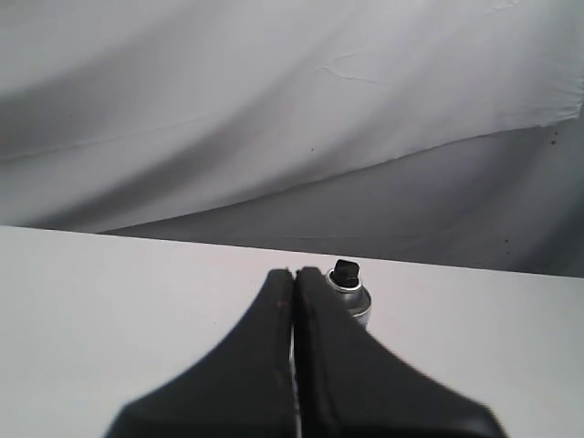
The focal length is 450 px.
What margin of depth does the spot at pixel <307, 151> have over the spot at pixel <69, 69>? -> I'd say 4.7 inches.
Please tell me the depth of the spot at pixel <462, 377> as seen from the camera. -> The depth is 20.1 inches.
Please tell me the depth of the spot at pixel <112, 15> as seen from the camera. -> I'd say 29.0 inches.
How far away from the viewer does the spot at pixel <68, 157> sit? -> The camera is 32.2 inches from the spot at pixel <68, 157>.
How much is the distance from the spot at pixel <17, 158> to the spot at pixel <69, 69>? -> About 7.6 inches apart.
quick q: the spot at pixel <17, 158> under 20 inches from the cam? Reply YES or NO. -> NO
